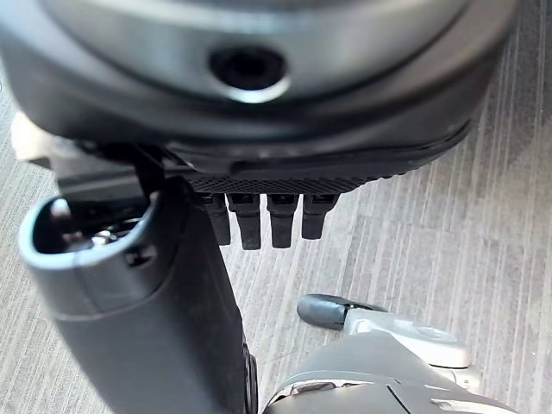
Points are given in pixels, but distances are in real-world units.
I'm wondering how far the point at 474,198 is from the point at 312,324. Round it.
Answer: About 44 cm.
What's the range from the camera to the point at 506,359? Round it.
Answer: About 50 cm.
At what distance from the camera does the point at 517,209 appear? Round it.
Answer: About 54 cm.
